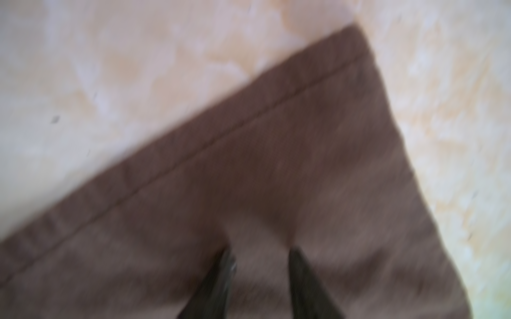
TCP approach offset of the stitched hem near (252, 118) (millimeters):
20
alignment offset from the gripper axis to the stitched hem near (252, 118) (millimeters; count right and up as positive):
(-2, 66)
